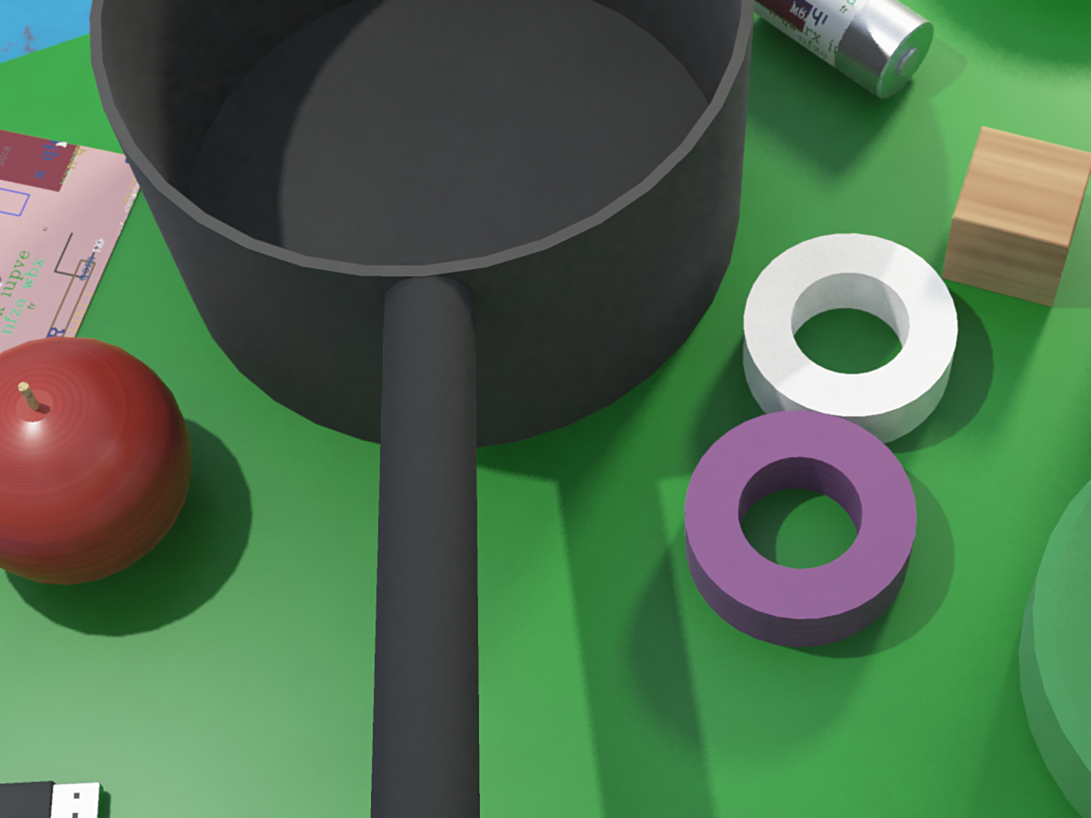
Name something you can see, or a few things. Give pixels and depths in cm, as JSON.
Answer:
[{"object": "battery", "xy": [856, 37], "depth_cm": 62.2}, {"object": "block", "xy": [1016, 215], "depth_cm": 58.0}]

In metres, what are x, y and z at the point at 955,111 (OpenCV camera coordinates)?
(0.121, -0.088, 0.635)

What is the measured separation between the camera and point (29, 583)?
58.3 cm

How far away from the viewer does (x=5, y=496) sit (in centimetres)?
53.6

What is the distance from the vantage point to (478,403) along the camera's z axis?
57.0 cm

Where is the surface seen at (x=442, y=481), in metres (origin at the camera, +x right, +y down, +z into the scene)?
(-0.023, 0.016, 0.471)

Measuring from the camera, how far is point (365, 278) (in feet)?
1.68

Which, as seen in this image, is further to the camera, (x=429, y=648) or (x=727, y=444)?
(x=727, y=444)

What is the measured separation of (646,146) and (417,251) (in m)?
0.07

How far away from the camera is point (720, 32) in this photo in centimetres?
59.8

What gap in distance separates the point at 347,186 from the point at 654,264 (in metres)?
0.12

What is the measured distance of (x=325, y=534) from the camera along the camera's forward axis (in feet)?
1.92

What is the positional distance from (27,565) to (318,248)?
13.2cm

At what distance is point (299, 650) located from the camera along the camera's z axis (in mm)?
568

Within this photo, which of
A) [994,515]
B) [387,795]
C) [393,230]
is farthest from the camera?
[393,230]

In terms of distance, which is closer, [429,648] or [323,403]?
[429,648]

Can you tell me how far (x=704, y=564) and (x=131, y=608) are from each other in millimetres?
154

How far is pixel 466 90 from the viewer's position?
0.65 meters
